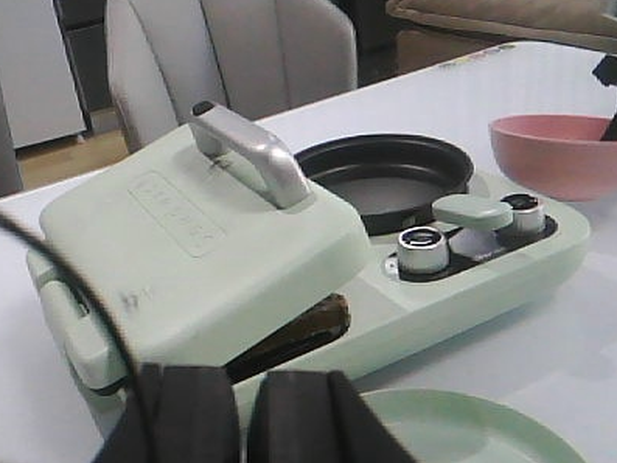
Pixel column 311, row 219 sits 45.3 centimeters from the camera.
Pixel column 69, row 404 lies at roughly 52.8 centimeters from the camera.
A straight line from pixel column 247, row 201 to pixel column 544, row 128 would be 34.8 centimeters long.
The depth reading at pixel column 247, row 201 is 49.2 centimeters.
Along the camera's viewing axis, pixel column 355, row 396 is 10.3 centimeters out.
